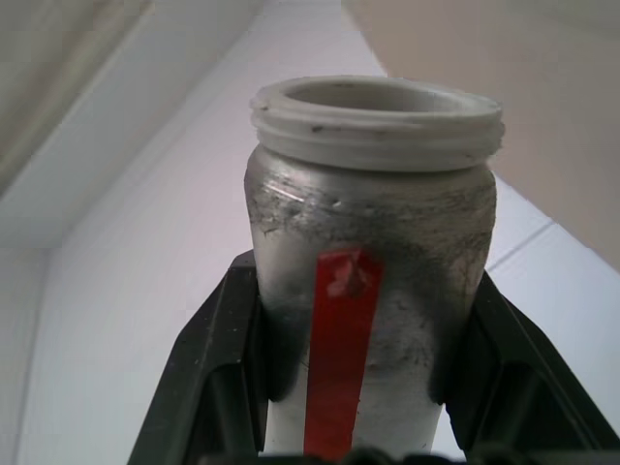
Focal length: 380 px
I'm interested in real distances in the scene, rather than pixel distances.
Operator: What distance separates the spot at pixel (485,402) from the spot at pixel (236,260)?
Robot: 5.5 cm
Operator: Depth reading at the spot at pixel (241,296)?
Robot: 7.1 cm
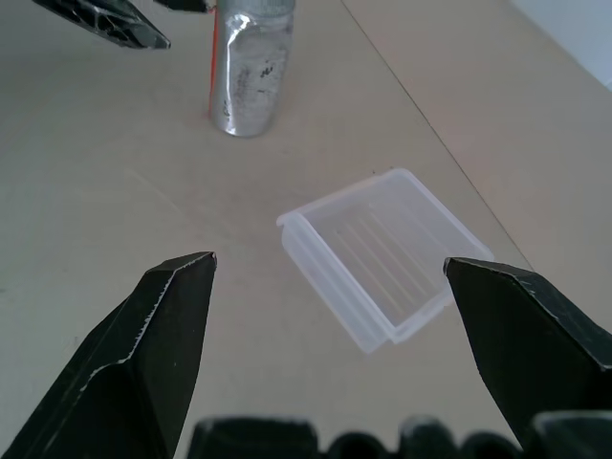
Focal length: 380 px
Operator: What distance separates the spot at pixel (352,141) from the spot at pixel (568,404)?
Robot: 31.5 cm
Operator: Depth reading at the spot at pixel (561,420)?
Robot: 5.0 cm
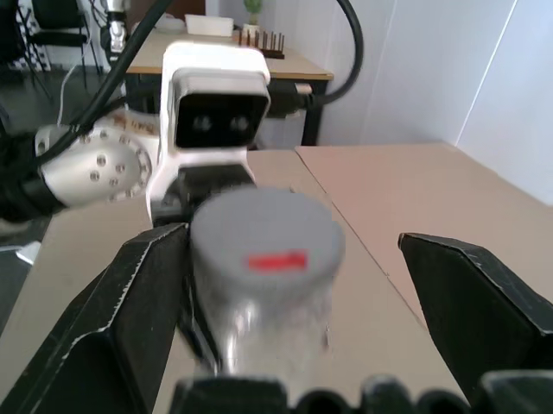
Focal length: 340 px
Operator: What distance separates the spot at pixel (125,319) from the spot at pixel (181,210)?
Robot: 9.9 cm
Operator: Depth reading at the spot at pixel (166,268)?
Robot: 8.5 cm
